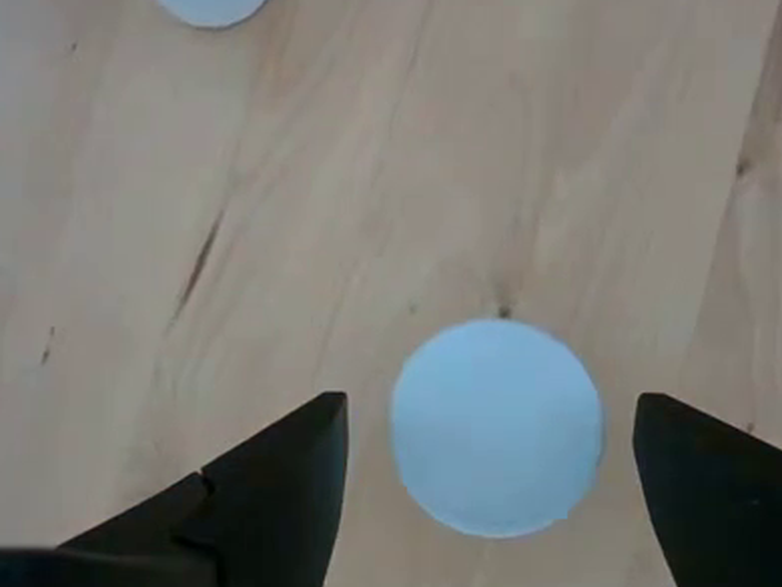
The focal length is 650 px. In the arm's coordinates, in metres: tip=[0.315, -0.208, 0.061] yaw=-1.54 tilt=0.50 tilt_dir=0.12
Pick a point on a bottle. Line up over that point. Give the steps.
Bottle: pixel (496, 429)
Where the gripper would land: (473, 422)
Offset right in the picture ≈ 0.003 m
Offset up in the picture ≈ -0.001 m
Picture right, in the arm's axes = (cos(yaw), sin(yaw)) = (cos(-1.54), sin(-1.54)) = (0.031, -1.000)
Picture up, in the arm's axes = (-sin(yaw), cos(yaw)) = (1.000, 0.031)
Move = offset right × picture right + offset up × picture up = 0.003 × (0.031, -1.000) + (-0.001) × (1.000, 0.031) = (-0.001, -0.003) m
New position = tip + move = (0.315, -0.208) + (-0.001, -0.003) = (0.314, -0.211) m
Distance to move = √((-0.001)² + (-0.003)²) = 0.003 m
Lined up before the move (within 0.02 m)? 0.003 < 0.02, so yes
